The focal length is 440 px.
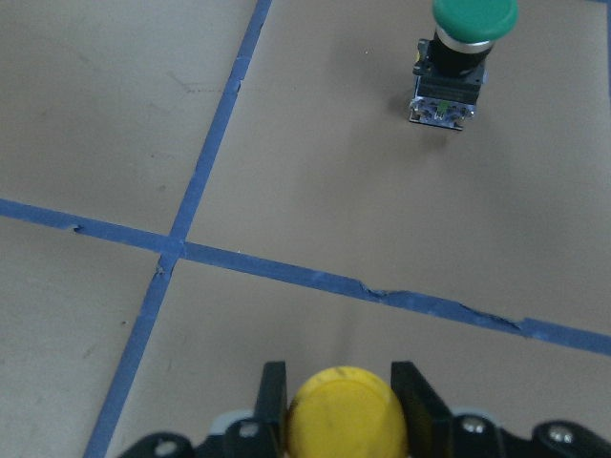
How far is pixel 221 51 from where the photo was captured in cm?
29.8

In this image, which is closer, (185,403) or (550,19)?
(185,403)

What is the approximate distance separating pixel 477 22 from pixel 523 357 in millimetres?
158

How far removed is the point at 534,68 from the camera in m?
0.280

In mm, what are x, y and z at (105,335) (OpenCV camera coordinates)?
(-104, 55, 229)

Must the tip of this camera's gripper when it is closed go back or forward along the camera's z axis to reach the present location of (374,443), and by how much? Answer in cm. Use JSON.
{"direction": "back", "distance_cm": 3.0}

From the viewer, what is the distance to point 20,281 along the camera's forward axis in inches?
9.53

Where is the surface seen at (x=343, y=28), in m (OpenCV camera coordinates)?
(0.024, -0.136, 0.300)

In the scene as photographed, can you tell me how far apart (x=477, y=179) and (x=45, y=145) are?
26.2cm

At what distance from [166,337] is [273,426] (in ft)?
0.415

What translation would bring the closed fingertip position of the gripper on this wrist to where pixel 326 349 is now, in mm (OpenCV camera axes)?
(-3, 2, 61)

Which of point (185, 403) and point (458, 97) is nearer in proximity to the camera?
point (185, 403)

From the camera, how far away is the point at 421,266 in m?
0.235

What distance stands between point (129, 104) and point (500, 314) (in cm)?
25.2

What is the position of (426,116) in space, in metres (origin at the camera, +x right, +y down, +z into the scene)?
(0.070, -0.067, 0.263)

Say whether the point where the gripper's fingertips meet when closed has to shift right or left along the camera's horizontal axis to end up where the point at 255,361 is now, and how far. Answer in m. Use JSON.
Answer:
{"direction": "left", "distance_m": 0.038}

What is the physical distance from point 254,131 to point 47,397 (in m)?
0.181

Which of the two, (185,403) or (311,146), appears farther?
(311,146)

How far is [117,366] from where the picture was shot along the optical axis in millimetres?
223

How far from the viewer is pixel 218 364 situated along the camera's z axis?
8.70 inches

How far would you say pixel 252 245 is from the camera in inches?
9.59

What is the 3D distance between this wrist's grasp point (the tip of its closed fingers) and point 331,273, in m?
0.083

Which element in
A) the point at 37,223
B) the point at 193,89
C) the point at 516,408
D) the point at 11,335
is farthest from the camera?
the point at 193,89

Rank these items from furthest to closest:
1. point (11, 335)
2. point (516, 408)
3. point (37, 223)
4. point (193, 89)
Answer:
1. point (193, 89)
2. point (37, 223)
3. point (11, 335)
4. point (516, 408)

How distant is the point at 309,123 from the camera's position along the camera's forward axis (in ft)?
0.893

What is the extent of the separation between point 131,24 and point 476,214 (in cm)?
26.4

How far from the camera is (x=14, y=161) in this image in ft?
0.892
